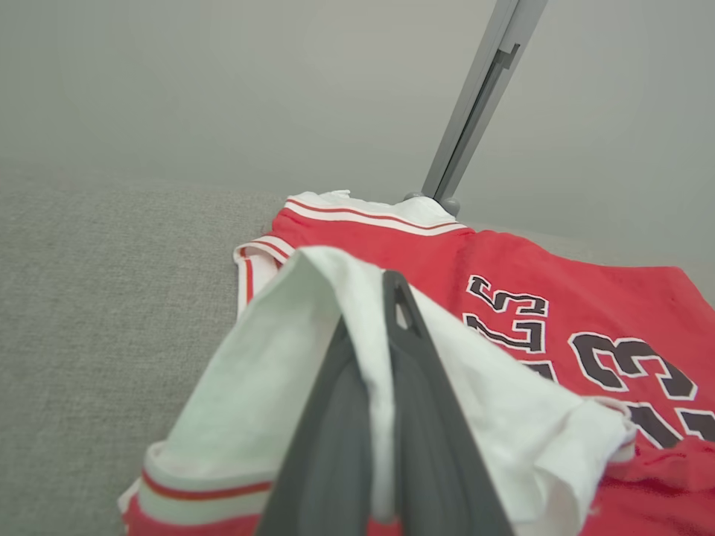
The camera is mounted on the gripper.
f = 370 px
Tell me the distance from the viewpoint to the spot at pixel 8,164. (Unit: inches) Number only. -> 11.1
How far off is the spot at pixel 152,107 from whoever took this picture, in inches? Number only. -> 20.9
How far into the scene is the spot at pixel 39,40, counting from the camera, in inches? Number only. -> 18.3
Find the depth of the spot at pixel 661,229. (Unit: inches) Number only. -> 29.6
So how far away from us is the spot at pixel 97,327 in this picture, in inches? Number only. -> 7.2
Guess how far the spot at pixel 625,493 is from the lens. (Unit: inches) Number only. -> 5.7
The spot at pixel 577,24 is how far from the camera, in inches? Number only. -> 18.8
